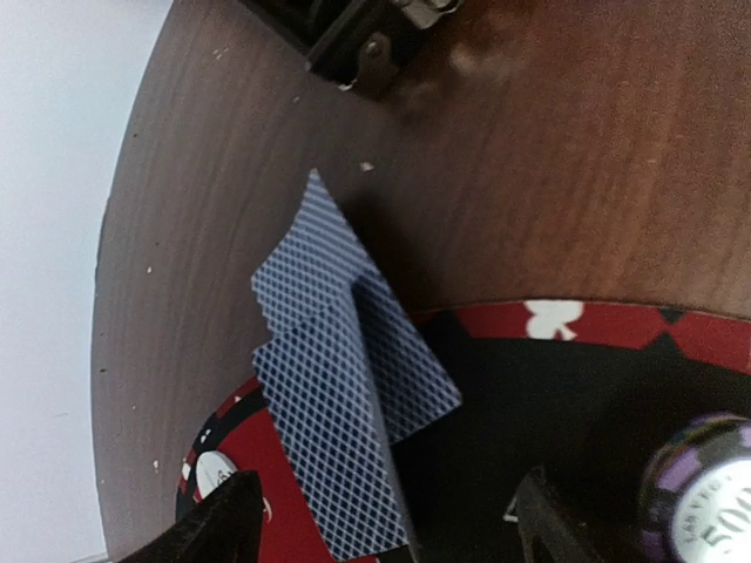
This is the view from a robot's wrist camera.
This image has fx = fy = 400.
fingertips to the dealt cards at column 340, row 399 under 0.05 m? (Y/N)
Y.
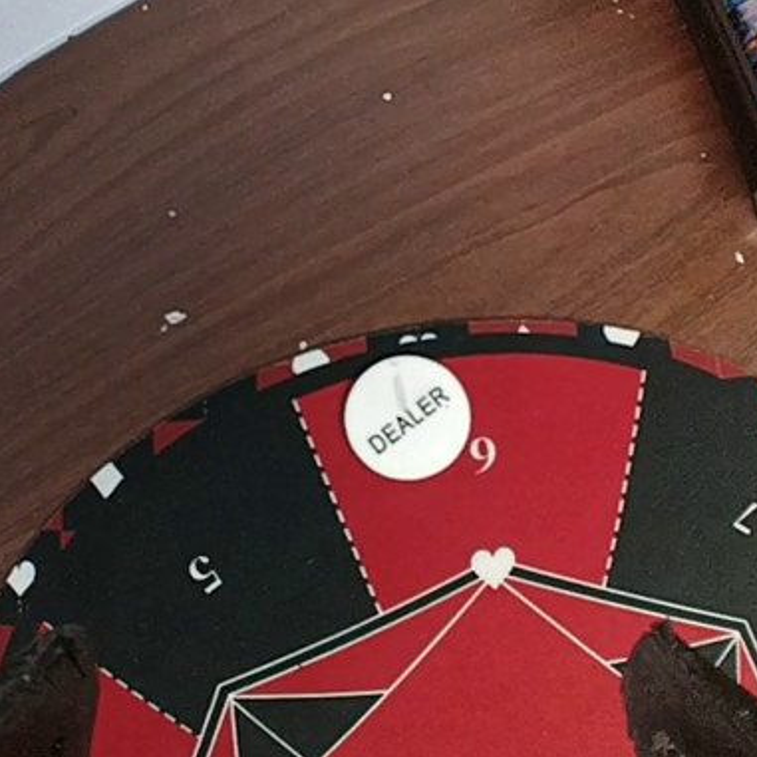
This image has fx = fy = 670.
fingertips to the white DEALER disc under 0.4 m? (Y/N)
Y.
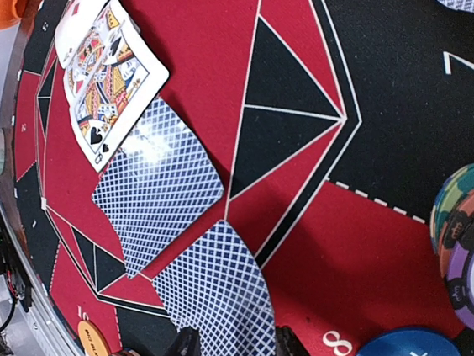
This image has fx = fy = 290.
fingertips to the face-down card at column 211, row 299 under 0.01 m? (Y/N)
N.
